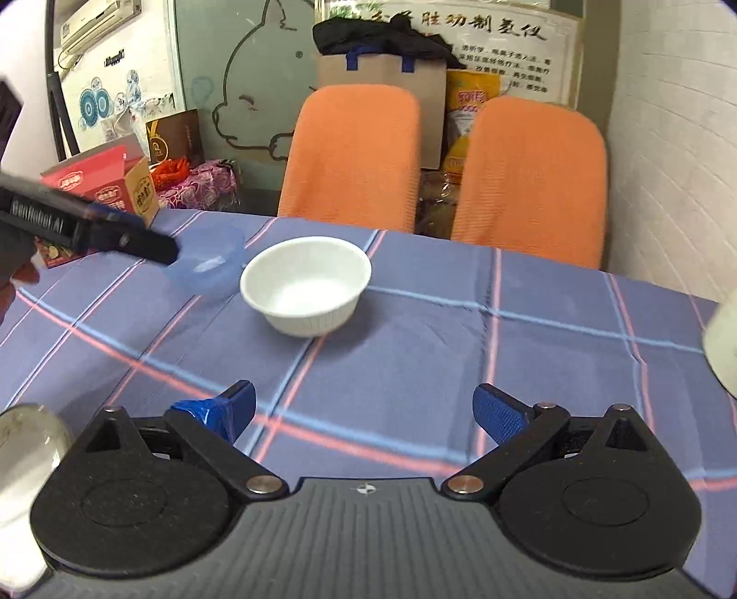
### how far away is the surface at 521,257 from the camera in this shot
Give it in inches.
15.2

### For my depth test, please say which of the surface at 515,267 and the surface at 393,375 is the farther object.
surface at 515,267

### By what amount is the surface at 97,306 deeper than the surface at 434,380 (inches)?
2.8

